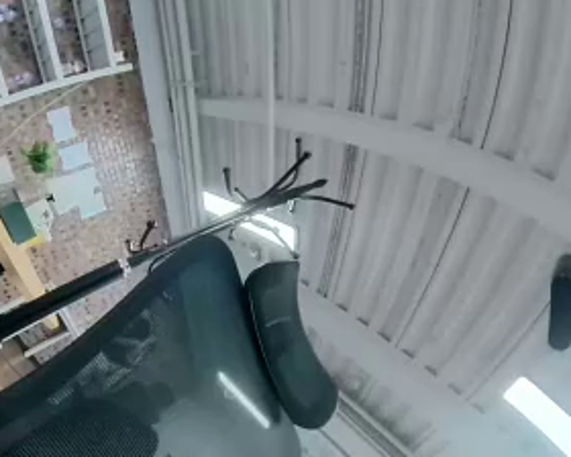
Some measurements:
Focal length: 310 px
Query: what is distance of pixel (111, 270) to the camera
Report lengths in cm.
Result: 62.5 cm
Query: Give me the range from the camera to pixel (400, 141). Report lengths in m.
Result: 1.794 m
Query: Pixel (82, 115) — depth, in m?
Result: 2.387 m
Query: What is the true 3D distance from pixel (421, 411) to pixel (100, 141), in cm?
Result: 358.5 cm
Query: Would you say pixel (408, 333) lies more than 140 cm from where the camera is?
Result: yes
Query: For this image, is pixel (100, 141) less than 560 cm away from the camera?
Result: yes
